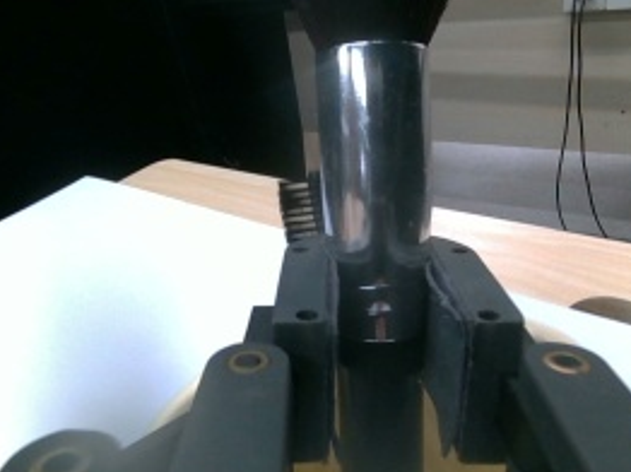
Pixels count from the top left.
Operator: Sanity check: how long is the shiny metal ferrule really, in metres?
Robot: 0.049
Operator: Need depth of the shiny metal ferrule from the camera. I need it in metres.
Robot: 0.081
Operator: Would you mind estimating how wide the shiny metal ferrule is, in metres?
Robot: 0.017
